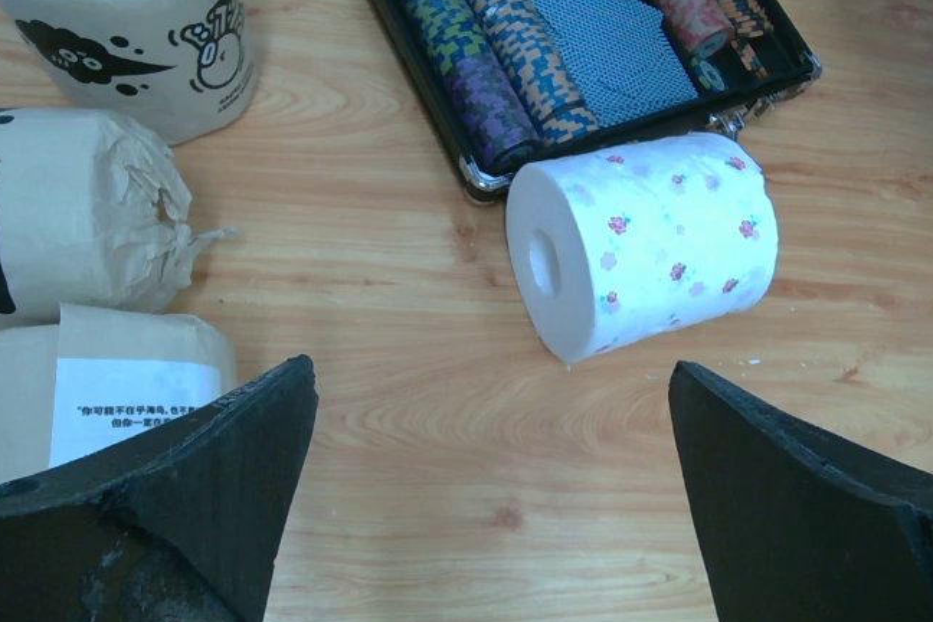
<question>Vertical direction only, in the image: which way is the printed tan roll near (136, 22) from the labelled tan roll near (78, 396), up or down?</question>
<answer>Up</answer>
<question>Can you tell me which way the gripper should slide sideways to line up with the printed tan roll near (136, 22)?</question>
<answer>Left</answer>
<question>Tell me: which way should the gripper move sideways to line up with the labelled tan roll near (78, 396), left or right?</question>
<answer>Left</answer>
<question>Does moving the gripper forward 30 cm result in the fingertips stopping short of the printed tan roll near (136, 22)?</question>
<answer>Nope</answer>
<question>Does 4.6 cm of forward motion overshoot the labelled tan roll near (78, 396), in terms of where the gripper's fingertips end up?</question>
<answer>Yep</answer>
